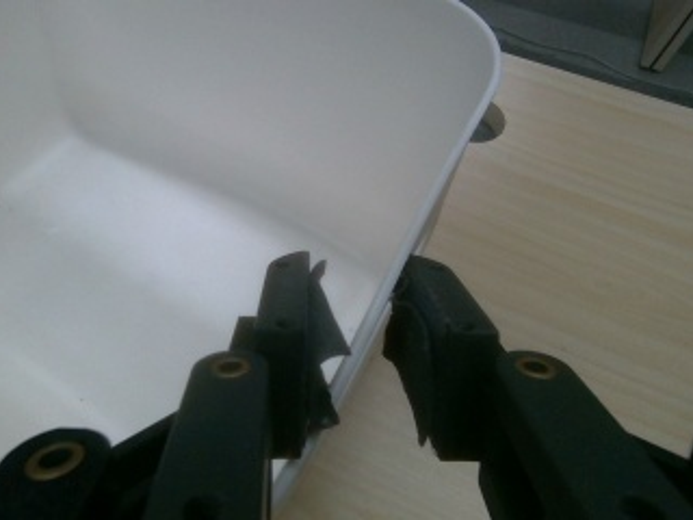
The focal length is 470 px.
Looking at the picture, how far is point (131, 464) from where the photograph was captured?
2.39 inches

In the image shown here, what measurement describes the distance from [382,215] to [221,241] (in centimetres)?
9.1

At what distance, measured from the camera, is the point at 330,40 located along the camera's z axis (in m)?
0.199

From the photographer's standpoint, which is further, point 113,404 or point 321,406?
point 113,404

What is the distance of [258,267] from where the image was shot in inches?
10.01

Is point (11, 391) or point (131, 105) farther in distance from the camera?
point (131, 105)

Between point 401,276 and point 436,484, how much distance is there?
0.509ft

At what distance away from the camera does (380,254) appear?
9.83 inches

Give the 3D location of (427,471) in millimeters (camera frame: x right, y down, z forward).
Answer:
(36, 95, 215)

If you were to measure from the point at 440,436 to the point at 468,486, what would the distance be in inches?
6.21

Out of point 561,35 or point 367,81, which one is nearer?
point 367,81

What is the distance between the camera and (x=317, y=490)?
206 millimetres

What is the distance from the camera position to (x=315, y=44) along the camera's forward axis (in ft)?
0.666

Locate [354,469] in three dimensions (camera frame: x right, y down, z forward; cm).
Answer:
(0.3, 9.4, 21.2)

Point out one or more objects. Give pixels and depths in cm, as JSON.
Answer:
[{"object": "bin", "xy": [70, 269], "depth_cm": 24.6}]

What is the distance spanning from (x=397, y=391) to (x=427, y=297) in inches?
6.23

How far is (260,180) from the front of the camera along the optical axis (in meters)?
0.260

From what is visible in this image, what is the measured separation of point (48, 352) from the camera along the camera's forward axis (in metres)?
0.224
